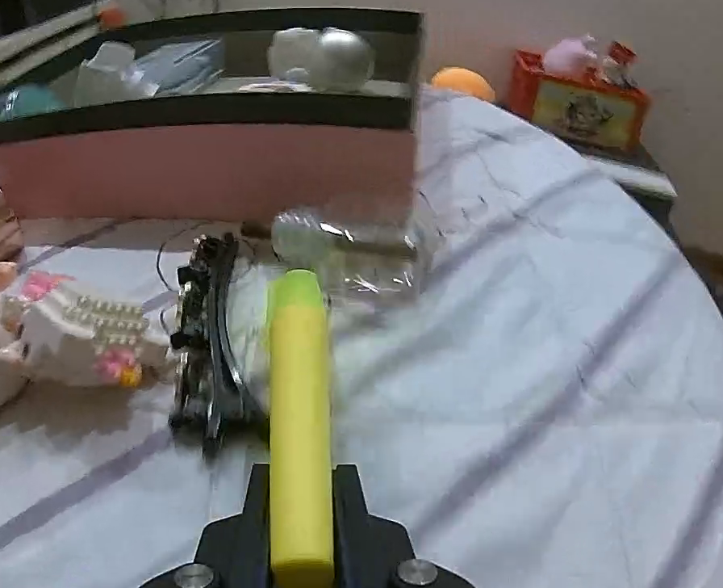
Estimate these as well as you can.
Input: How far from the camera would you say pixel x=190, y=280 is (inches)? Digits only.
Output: 6.2
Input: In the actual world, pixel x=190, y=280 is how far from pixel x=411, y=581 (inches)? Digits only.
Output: 4.8
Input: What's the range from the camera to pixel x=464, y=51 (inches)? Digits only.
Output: 46.9
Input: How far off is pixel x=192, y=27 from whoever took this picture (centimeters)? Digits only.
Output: 36.2
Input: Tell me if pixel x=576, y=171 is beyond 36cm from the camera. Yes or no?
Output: no
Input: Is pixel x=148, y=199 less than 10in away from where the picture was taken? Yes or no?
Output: yes
